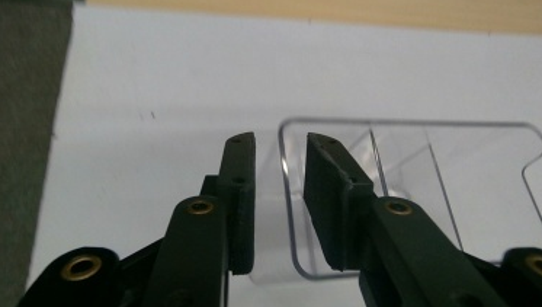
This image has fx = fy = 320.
Along the camera's viewing axis, the point at (343, 201) is 0.08 metres out.
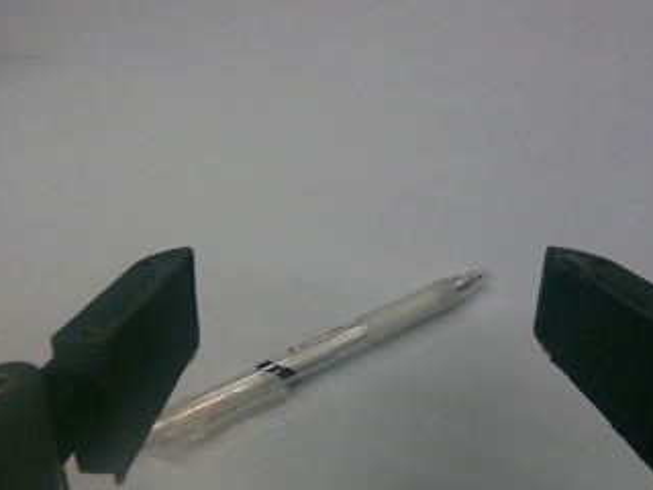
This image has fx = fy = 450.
Along the camera's viewing axis, the pen at (333, 341) is 0.16 metres out.
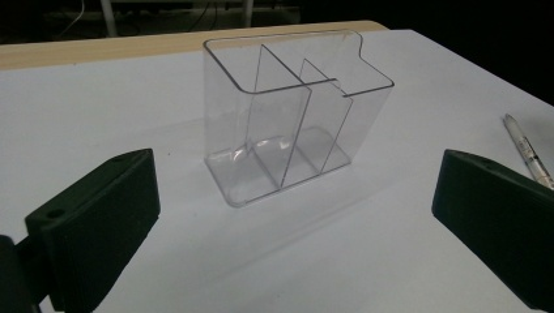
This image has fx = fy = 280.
Along the camera's viewing axis, the point at (98, 52) is 0.36 metres out.
